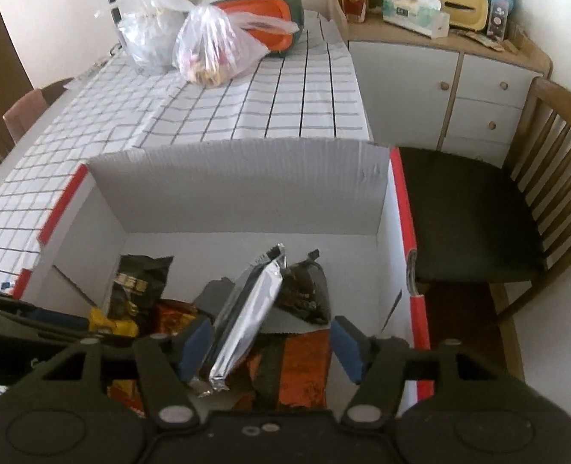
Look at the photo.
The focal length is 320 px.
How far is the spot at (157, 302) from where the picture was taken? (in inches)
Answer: The camera is 8.9 inches from the spot at (157, 302).
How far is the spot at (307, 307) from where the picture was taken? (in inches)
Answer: Its depth is about 9.7 inches.
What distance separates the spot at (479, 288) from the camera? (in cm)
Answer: 99.6 centimeters or so.
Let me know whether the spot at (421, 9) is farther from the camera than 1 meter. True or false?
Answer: false
